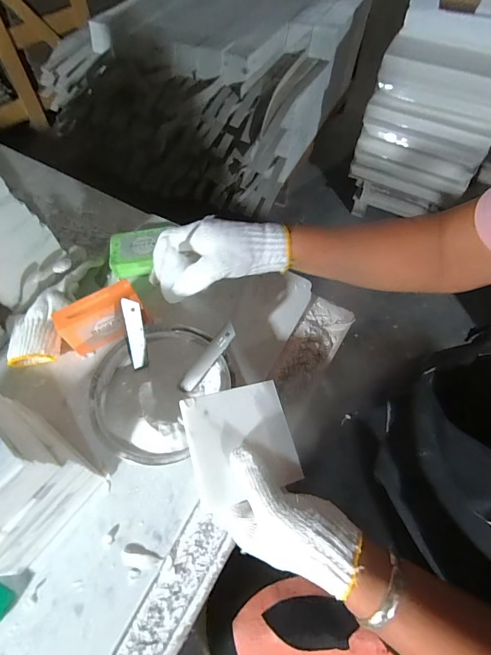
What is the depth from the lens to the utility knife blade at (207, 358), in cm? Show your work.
Edges: (233, 326), (182, 391)
Physical size across the view ≈ 9.2 cm
Size in the image = √((233 − 182)² + (391 − 326)²) = 83 px
Focal length ≈ 350 px
Distance from the camera = focal length × physical size ÷ size in the image = 350 × 9.2 ÷ 83 = 38.8 cm
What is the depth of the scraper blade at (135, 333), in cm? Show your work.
Edges: (128, 299), (140, 369)
Physical size across the view ≈ 7.8 cm
Size in the image = √((140 − 128)² + (369 − 299)²) = 71 px
Distance from the camera = focal length × physical size ÷ size in the image = 350 × 7.8 ÷ 71 = 38.5 cm
